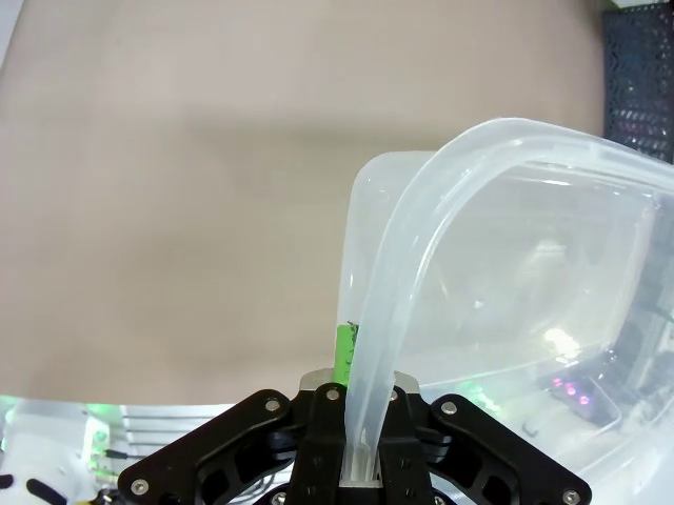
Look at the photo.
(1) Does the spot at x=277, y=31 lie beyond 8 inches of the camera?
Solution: Yes.
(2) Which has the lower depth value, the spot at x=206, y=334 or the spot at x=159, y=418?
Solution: The spot at x=206, y=334.
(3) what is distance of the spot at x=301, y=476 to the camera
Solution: Approx. 3.0 inches.
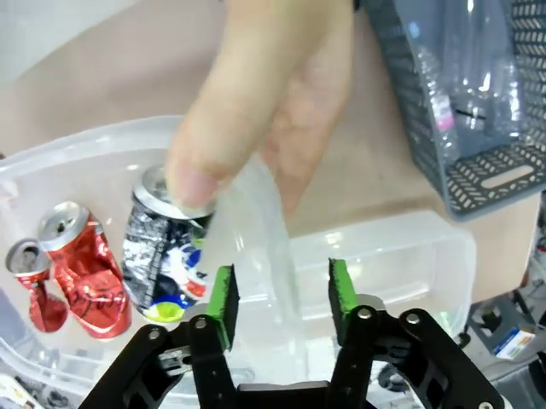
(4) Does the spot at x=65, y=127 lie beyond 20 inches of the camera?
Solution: No.
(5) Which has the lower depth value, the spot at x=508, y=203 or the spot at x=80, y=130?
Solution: The spot at x=508, y=203.
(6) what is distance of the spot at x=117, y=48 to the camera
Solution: Approx. 12.9 inches.
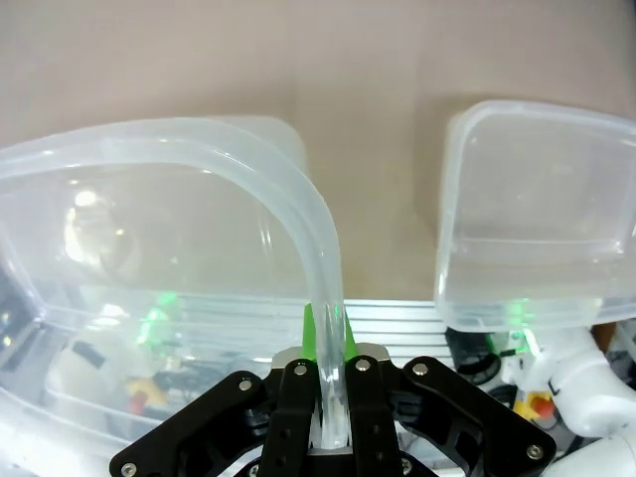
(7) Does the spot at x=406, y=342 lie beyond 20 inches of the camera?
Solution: Yes.
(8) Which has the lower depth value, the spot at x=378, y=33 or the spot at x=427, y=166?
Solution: The spot at x=378, y=33.
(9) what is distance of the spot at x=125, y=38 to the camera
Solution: Approx. 11.9 inches.
